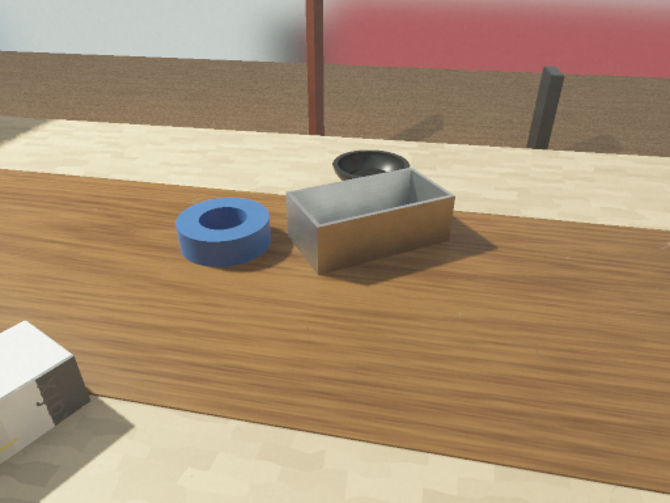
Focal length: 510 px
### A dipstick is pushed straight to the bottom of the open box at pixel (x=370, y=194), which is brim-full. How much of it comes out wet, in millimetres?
About 32 millimetres

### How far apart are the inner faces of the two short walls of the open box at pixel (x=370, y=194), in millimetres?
About 94 millimetres

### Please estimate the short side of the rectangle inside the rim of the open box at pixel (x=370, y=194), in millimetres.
About 47 millimetres

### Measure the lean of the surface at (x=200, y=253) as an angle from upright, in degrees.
About 0°

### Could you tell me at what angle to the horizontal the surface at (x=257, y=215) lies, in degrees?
About 0°

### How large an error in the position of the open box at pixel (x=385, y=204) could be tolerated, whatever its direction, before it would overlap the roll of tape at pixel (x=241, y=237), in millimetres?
About 12 millimetres

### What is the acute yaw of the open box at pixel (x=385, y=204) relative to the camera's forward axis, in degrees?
About 65°

